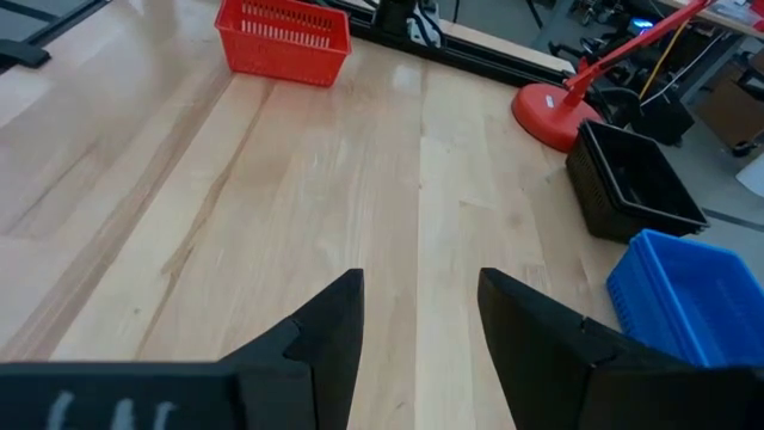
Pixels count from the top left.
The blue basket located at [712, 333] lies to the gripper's right.
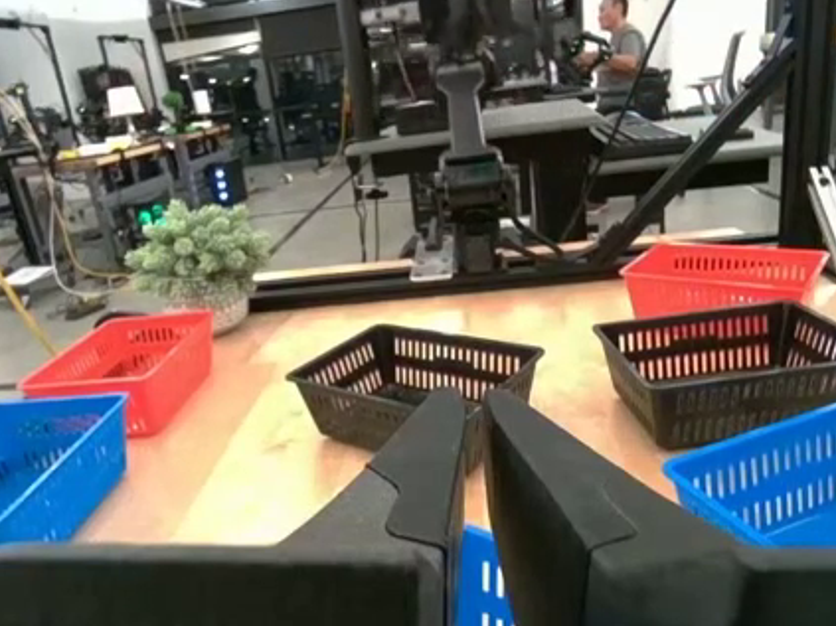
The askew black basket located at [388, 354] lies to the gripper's left.
